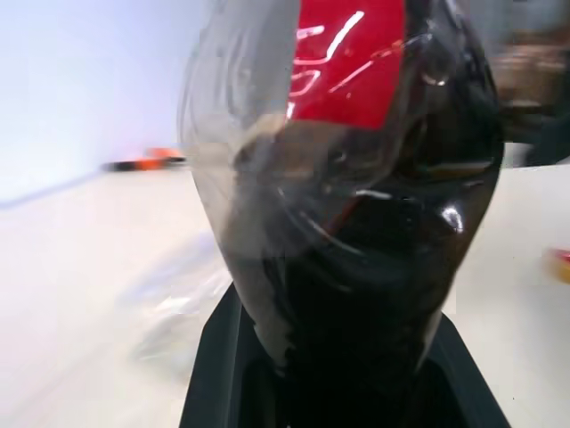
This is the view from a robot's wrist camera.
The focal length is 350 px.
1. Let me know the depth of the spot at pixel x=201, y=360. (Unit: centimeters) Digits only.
6.2
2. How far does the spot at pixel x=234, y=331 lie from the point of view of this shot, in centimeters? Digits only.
6.5
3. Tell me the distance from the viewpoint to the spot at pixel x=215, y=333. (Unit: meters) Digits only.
0.066
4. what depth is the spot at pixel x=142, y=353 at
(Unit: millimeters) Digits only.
240
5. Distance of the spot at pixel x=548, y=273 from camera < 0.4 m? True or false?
true
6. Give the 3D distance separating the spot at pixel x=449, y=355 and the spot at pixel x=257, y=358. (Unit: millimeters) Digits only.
36
